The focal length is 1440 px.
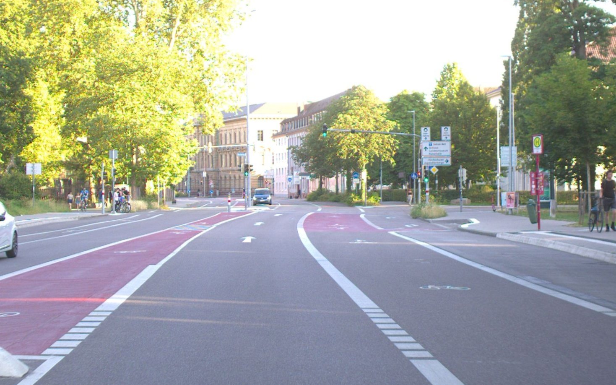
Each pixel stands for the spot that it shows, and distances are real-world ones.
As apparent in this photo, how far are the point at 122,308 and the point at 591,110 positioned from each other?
37.6 meters

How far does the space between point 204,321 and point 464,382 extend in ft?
18.5

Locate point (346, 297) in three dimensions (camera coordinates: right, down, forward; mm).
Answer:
(556, 1495, 20575)

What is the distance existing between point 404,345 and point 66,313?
5107 mm

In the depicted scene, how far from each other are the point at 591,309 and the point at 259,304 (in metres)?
4.42

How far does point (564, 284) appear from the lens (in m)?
24.3

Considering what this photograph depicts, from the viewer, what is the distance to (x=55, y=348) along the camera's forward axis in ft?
45.1

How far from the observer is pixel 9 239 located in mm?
31927

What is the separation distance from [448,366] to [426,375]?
829mm

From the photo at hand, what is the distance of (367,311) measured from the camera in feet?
59.6

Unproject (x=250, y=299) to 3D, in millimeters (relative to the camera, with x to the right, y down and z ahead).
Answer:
(-801, 1494, 20121)

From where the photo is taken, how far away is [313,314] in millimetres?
17876

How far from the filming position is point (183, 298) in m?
20.3

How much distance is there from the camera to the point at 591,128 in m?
53.8

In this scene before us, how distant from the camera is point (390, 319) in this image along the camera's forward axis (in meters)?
17.1

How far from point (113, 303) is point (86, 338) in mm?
4225

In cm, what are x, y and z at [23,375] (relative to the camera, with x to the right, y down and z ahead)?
(-228, 146, 1146)

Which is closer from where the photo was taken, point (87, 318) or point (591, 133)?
point (87, 318)

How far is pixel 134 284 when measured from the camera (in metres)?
22.9
